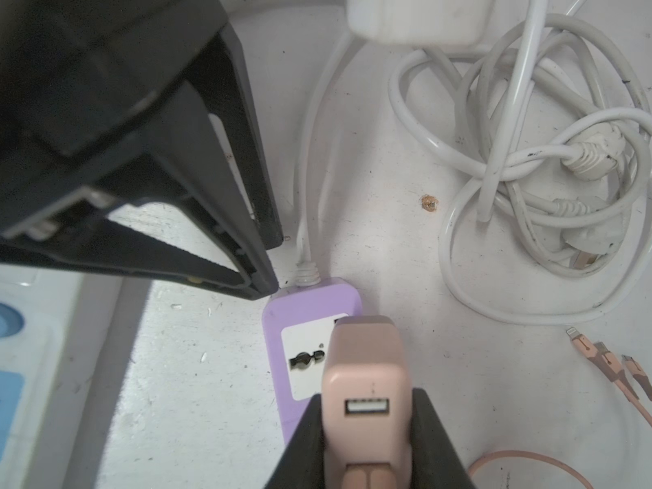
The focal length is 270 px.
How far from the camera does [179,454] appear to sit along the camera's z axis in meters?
0.150

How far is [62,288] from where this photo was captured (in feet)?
0.404

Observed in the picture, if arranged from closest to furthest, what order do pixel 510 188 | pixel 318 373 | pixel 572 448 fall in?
pixel 318 373 < pixel 510 188 < pixel 572 448

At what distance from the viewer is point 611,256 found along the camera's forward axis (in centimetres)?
17.0

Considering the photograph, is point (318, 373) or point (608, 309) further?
point (608, 309)

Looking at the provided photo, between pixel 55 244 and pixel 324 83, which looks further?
pixel 324 83

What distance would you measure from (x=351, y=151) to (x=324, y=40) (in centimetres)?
6.4

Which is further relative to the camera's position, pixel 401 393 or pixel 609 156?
pixel 609 156

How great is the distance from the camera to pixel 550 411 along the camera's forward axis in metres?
0.176

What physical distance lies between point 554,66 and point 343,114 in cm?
15.3

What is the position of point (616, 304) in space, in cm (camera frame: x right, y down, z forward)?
(21.9, 4.2, 17.8)

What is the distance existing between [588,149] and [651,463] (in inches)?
10.00

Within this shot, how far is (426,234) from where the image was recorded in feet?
0.562

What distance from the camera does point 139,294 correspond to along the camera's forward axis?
152 millimetres

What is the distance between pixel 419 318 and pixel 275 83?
15.9 cm

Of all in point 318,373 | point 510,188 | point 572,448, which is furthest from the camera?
point 572,448

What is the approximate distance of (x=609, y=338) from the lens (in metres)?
0.186

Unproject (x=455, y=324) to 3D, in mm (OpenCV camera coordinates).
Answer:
(87, 50, 171)

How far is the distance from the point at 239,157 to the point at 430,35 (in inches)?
3.14

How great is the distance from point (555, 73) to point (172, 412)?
311 mm

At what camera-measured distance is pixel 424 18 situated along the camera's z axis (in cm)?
6.4

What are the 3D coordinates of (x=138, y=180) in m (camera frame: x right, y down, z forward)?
(-0.043, -0.014, 0.070)

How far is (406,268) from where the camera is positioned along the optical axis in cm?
16.9
